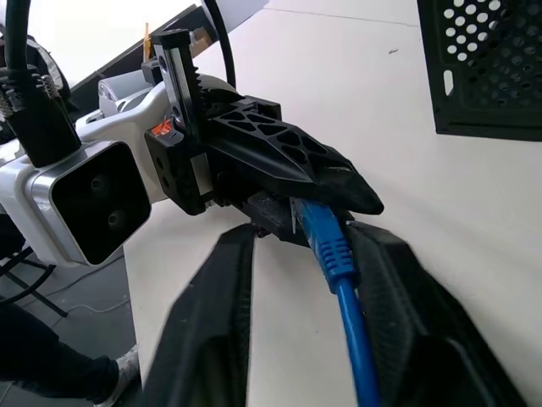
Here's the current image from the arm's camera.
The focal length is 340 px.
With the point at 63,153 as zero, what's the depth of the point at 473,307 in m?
Estimated 0.032 m.
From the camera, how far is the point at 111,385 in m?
1.051 m, roughly.
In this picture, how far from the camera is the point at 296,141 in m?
0.123 m or so.
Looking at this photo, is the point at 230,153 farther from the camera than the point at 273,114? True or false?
False.
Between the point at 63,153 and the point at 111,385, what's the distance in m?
Estimated: 1.172 m.
